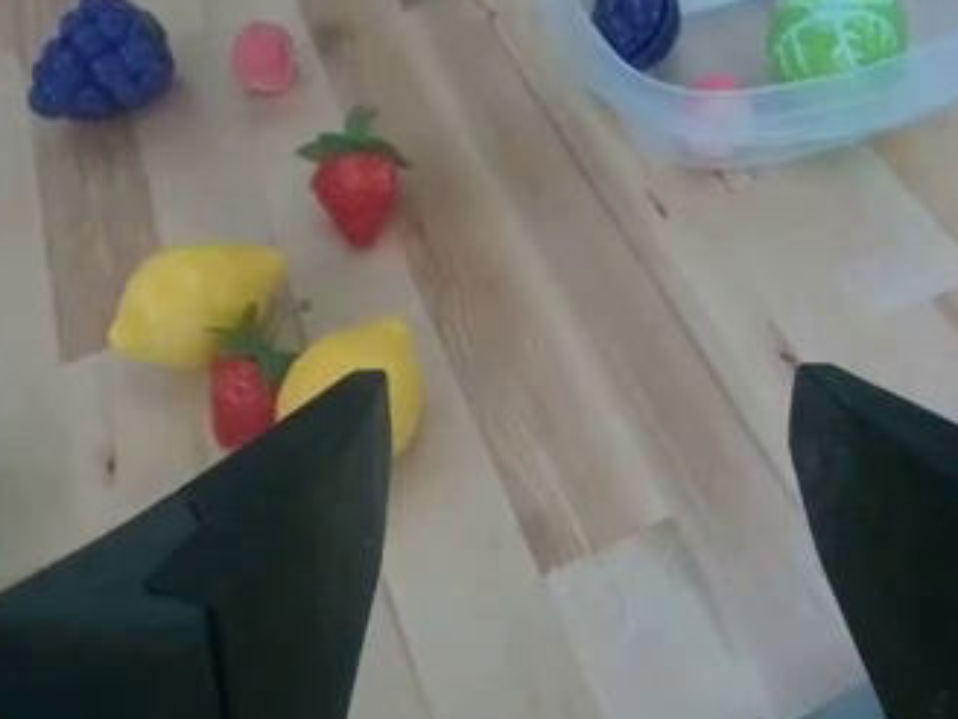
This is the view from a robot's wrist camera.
1. Are the gripper fingertips closer than 25 centimetres to the small pink fruit at pixel (261,45)? Return JSON.
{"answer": false}
2. Can you see if the small red strawberry at pixel (360,159) is left of the fingertips? Return JSON.
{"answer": true}
3. What's the forward offset of the small red strawberry at pixel (360,159) from the fingertips along the tool axis in cm? Return JSON.
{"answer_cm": 24.5}
